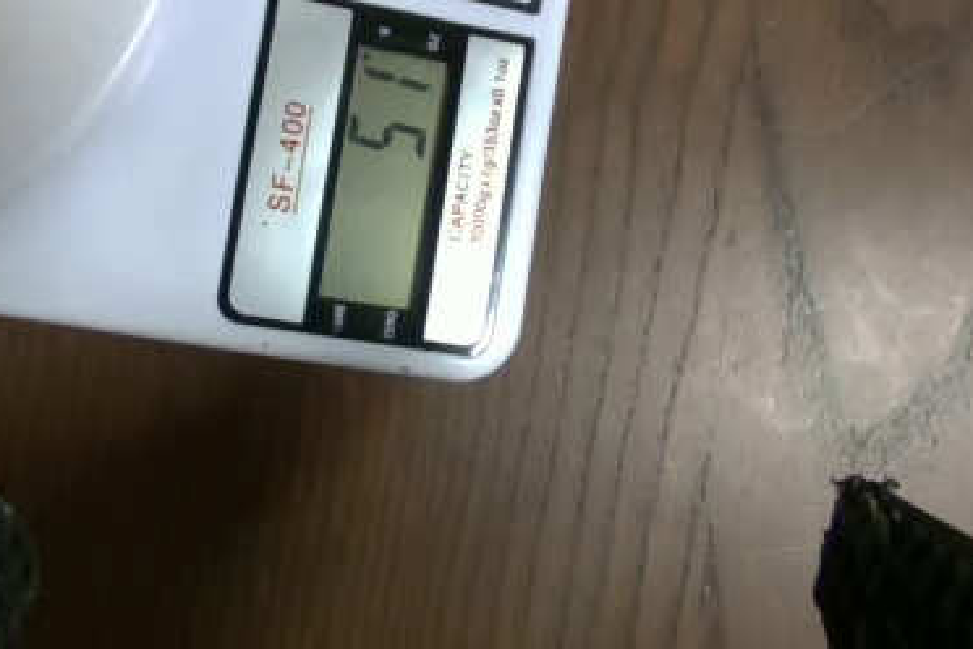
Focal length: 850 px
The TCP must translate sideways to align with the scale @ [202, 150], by 44 mm to the left.
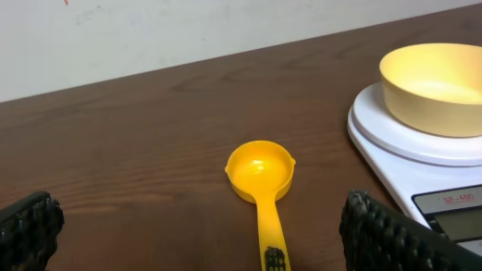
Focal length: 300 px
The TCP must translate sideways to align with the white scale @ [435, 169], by 202 mm to the right.
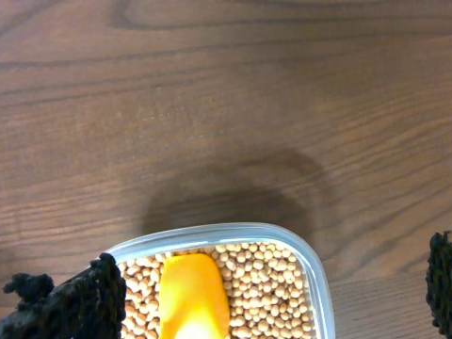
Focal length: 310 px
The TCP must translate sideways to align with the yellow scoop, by 42 mm to the left.
